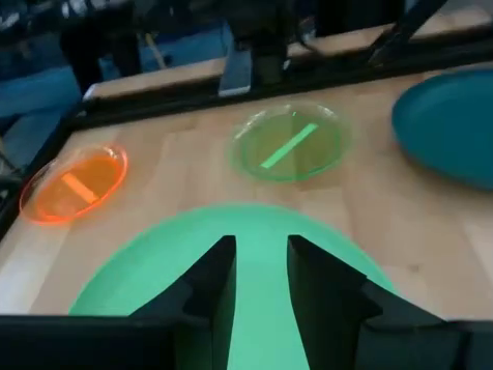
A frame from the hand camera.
Input: Estimate the left/right move needed to align the gripper with the blue plate located at (x=475, y=117). Answer in cm.
Output: Right by 26.4 cm
Input: The green plate located at (x=141, y=269), left of the hand or right of it?
Output: Left
